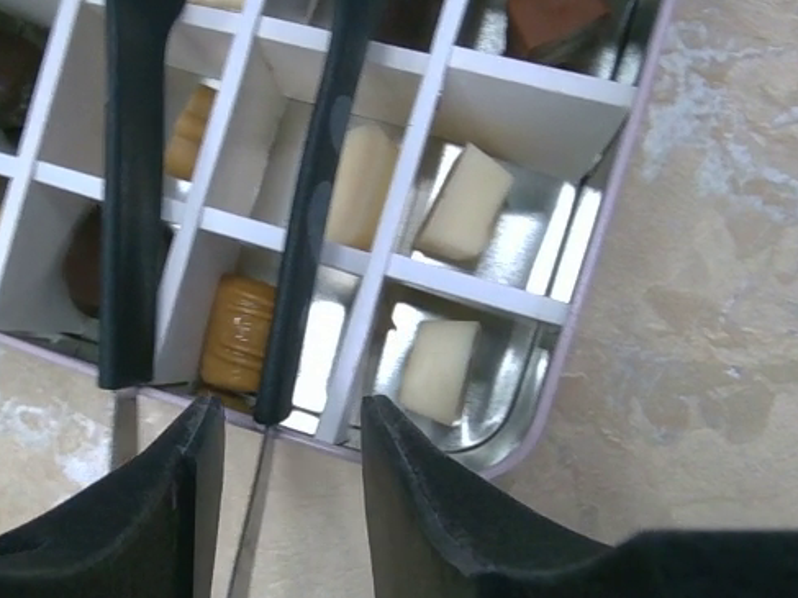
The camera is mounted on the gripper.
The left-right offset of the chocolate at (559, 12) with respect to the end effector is 6.3 cm right.
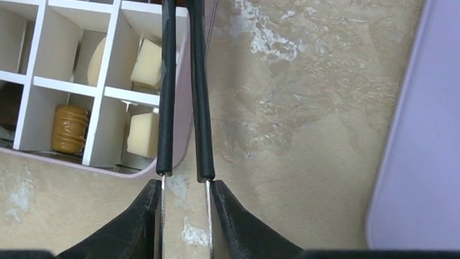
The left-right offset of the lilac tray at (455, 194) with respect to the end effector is 15.7 cm right.
